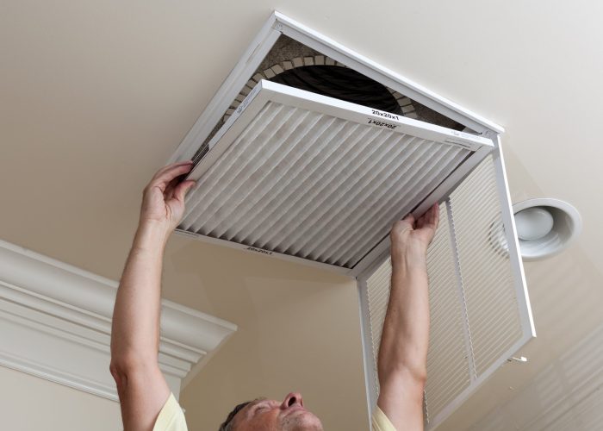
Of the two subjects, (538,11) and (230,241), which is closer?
(538,11)

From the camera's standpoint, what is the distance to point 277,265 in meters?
1.79

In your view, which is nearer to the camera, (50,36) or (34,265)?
(50,36)

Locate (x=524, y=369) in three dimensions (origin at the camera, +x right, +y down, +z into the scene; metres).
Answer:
(0.52, 0.36, 1.99)

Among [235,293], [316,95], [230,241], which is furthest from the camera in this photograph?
[235,293]

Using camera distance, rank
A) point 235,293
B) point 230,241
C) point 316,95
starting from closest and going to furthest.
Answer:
1. point 316,95
2. point 230,241
3. point 235,293

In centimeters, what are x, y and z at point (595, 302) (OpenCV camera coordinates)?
(63, 19, 183)

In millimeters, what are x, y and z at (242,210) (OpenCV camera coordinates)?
(-106, -8, 1526)

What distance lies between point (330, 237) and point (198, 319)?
50cm

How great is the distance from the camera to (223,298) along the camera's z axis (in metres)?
1.91

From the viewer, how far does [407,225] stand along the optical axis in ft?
5.09

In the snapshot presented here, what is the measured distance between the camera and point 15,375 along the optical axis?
183 centimetres

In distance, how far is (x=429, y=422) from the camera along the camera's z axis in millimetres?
1500

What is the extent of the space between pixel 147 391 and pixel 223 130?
425 millimetres

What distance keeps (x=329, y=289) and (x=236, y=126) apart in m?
0.61

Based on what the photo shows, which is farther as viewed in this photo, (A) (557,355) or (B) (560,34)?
(A) (557,355)

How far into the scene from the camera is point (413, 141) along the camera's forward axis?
4.63 ft

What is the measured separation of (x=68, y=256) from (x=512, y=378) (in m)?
1.06

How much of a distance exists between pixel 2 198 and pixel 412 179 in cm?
81

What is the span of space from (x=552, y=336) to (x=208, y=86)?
98 cm

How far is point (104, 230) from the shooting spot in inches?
68.4

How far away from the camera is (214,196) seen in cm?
150

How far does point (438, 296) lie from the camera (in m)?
1.63
